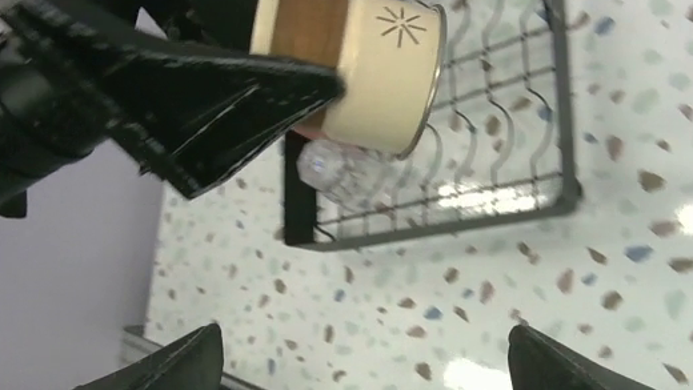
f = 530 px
If this photo were flipped top-to-bottom, on which side would the rack located at (493,157) appear, right or left? -> right
Were the rack located at (493,157) exchanged with an item placed at the very middle of the picture, in which direction, left or right, would the item be carried? -> right
